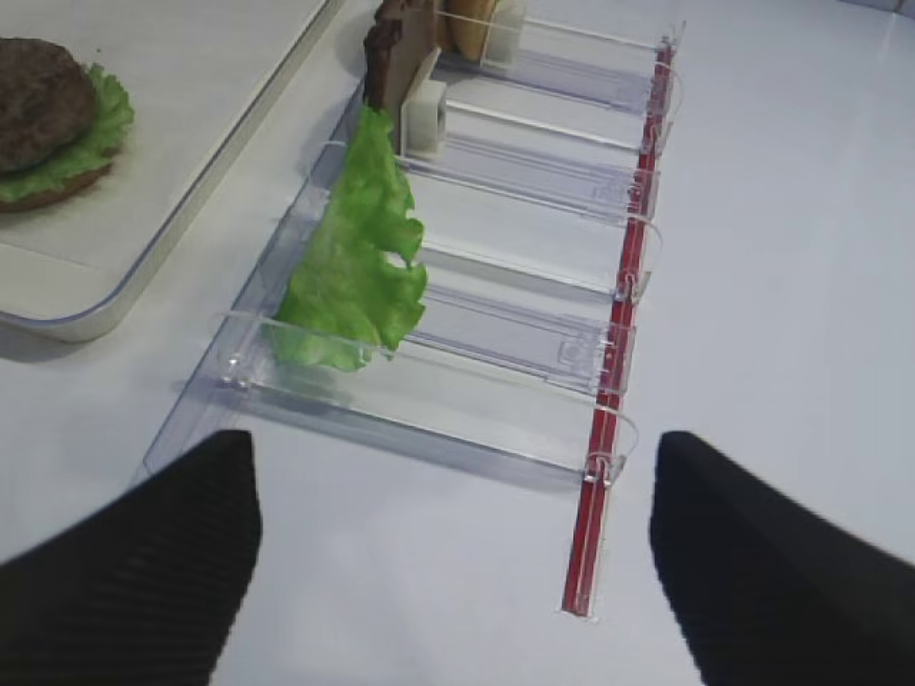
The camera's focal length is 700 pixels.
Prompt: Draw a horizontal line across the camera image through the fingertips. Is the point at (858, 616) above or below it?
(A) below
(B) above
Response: (A)

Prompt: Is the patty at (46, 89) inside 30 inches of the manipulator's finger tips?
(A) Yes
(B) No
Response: (A)

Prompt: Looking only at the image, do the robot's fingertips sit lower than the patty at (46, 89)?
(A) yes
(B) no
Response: (A)

